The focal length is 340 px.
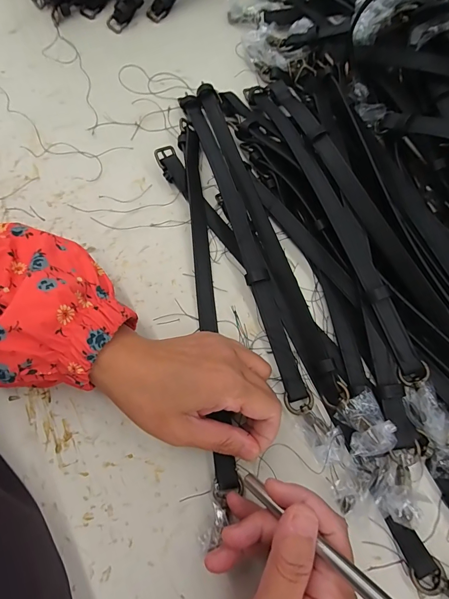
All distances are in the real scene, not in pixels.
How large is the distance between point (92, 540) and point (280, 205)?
0.309 m

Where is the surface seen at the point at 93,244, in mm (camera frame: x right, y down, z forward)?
(-124, -52, 320)

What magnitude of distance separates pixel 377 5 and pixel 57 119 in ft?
1.113

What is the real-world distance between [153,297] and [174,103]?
23.1cm

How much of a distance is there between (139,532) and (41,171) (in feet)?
1.111

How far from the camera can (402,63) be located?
1.050 ft

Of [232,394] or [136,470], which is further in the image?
[136,470]

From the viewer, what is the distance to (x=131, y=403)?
8.70 inches

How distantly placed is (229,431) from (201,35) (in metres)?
0.460

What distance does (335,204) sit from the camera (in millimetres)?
298

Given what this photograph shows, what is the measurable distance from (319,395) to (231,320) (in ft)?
0.314

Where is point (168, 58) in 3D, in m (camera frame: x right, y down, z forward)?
(-0.068, -0.288, 0.406)

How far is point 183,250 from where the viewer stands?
1.054 feet

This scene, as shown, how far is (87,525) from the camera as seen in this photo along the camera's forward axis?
0.802ft

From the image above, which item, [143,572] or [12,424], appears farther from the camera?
[12,424]

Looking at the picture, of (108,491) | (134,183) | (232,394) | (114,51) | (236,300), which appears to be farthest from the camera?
(114,51)

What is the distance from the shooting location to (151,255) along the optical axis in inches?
12.62

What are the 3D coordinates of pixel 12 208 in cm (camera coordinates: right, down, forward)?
(-20.6, -8.8, 32.9)

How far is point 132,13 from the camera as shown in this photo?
41.7 cm

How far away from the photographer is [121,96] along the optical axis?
38.0 cm

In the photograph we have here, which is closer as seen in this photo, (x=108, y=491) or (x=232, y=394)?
(x=232, y=394)

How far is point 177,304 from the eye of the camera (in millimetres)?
303

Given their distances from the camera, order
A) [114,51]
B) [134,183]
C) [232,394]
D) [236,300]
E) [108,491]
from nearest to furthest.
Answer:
[232,394], [108,491], [236,300], [134,183], [114,51]
